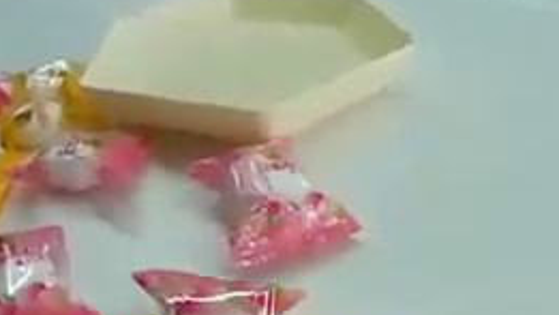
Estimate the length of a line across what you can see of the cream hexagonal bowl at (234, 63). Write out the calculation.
Real size ≈ 19.1 cm
Opposite edges: (88, 65), (408, 65)
Size in pixels = 408 − 88 = 320 px
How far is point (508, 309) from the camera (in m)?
0.12
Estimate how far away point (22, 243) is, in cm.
15.9
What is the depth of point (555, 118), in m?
0.21
